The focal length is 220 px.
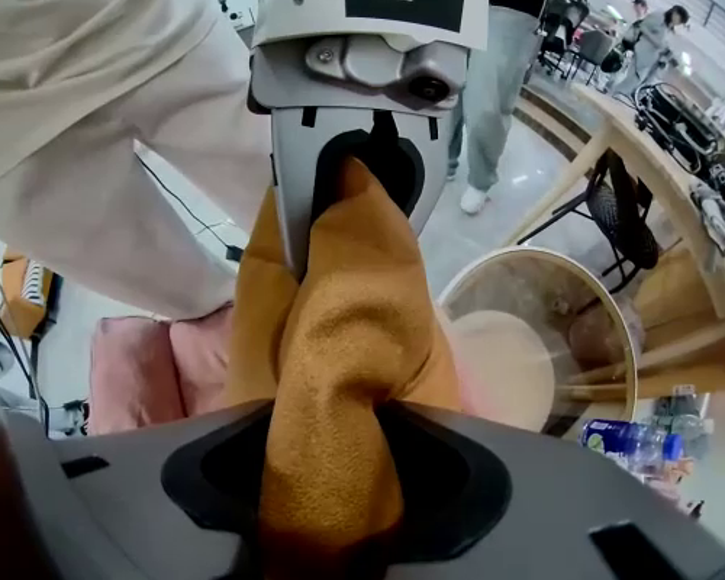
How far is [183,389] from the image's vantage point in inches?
13.75

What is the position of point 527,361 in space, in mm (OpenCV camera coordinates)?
(512, 219, 585)

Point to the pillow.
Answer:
(347, 309)

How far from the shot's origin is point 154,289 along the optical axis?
0.312 metres

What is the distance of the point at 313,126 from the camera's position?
0.246 ft

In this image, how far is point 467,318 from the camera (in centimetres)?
63.5

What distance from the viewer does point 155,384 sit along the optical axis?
0.291m

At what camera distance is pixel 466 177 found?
112.7cm

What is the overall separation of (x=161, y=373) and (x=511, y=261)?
2.630ft

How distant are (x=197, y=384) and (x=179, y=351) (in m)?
0.083

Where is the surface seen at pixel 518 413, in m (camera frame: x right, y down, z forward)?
(0.462, 0.358, 0.526)

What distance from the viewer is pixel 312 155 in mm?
81

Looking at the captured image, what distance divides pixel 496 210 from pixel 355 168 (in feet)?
4.044

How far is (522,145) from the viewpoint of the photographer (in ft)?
4.038

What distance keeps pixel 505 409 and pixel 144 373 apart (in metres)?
0.877

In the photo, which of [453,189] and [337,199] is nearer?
[337,199]

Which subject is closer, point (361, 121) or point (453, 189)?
point (361, 121)

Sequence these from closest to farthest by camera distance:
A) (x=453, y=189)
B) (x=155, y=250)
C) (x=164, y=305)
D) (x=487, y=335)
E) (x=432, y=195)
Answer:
(x=432, y=195)
(x=155, y=250)
(x=164, y=305)
(x=487, y=335)
(x=453, y=189)
